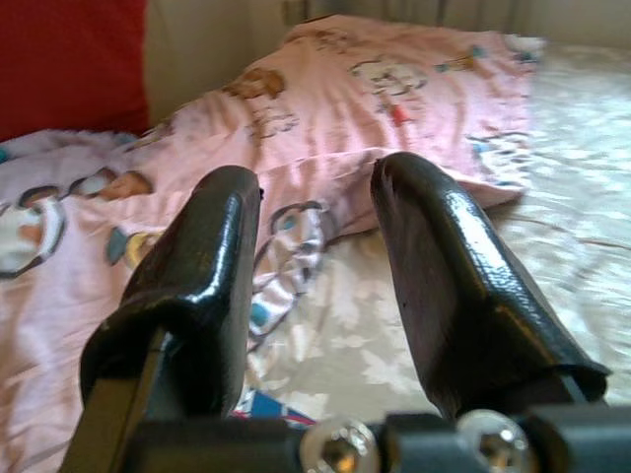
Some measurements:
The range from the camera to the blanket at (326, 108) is 80.5 centimeters.
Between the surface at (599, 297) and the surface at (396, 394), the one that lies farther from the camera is the surface at (599, 297).
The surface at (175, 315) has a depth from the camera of 6.6 centimeters.
